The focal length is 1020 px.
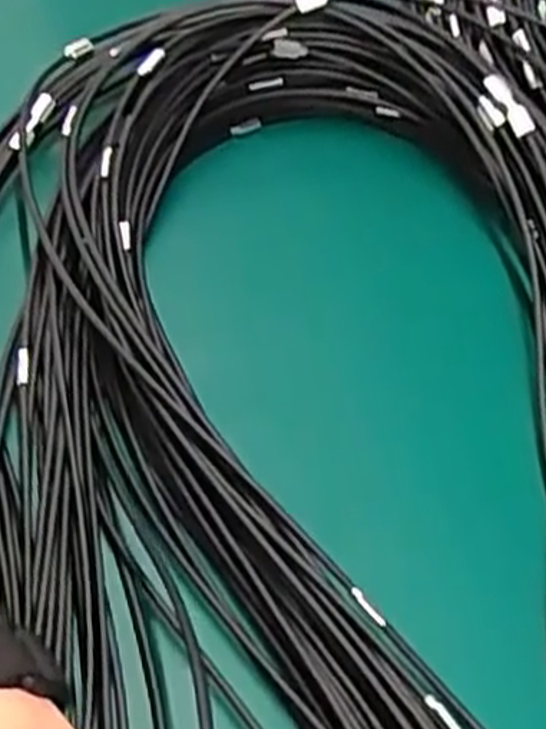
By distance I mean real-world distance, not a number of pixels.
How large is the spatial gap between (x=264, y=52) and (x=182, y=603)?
0.277 m

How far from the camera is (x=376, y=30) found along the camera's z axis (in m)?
0.521

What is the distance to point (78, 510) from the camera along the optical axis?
0.377 metres

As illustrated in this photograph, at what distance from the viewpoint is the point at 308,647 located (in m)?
0.359

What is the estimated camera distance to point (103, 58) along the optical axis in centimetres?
51.8

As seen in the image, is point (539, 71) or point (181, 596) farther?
point (539, 71)

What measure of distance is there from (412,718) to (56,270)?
0.746 ft

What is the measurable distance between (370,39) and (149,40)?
0.357 feet

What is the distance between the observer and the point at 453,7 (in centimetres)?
54.7

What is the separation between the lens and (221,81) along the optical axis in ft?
1.673

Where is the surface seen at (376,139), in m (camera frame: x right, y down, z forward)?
(0.051, -0.114, 0.542)

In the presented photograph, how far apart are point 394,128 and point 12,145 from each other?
19.4 cm

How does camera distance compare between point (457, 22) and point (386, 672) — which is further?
point (457, 22)

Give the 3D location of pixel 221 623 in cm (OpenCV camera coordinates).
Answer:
(-1.9, 9.7, 37.4)

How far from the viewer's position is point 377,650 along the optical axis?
1.162ft

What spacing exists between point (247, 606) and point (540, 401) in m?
0.162

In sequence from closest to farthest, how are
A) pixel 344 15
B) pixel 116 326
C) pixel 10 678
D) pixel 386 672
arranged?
pixel 10 678, pixel 386 672, pixel 116 326, pixel 344 15

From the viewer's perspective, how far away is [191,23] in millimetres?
494

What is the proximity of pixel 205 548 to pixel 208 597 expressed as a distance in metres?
0.018

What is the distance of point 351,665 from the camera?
0.352 meters

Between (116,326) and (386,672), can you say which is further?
(116,326)

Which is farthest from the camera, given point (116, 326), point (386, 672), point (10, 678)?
point (116, 326)

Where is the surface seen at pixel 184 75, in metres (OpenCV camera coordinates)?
(-0.043, -0.135, 0.492)
